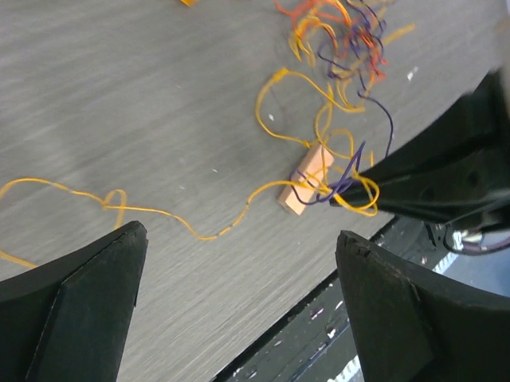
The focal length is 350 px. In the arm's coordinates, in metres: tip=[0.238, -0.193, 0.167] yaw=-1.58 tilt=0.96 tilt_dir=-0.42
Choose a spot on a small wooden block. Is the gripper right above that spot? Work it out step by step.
Small wooden block: at (311, 163)
Spot straight below the gripper: (148, 209)
Gap right in the picture: about 0.163 m
Gap up in the picture: about 0.042 m
Picture right, in the arm's axes = (cos(yaw), sin(yaw)) = (cos(-1.58), sin(-1.58)) = (-0.009, -1.000)
Picture up, in the arm's axes = (-sin(yaw), cos(yaw)) = (1.000, -0.009)
Move = gap right * picture right + gap up * picture up = 0.163 * (-0.009, -1.000) + 0.042 * (1.000, -0.009) = (0.041, -0.163) m
Goal = tip + move = (0.238, -0.193) + (0.041, -0.163) = (0.279, -0.356) m
Length of the move = sqrt(0.041^2 + (-0.163)^2) = 0.168 m
Lined up (within 0.02 m)? 0.168 >= 0.02, so no
